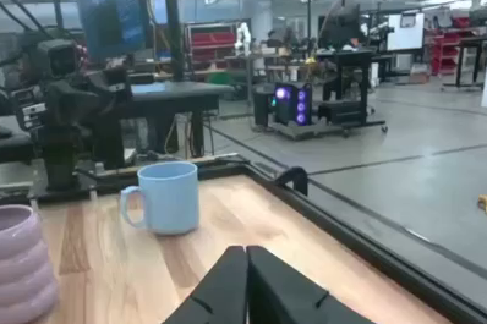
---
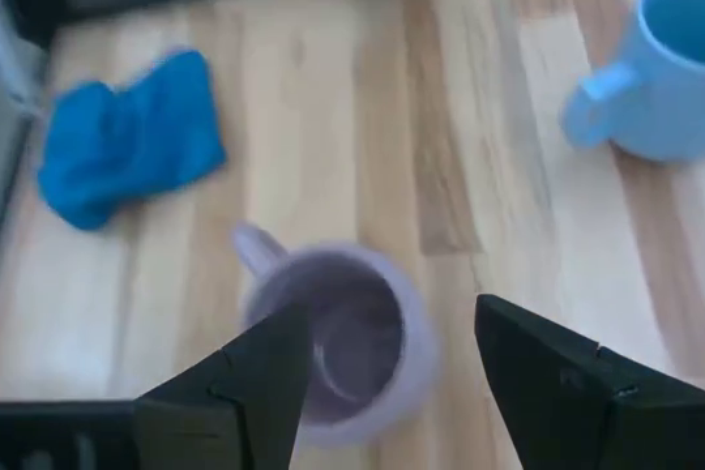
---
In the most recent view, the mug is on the right.
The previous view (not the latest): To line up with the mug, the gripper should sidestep left.
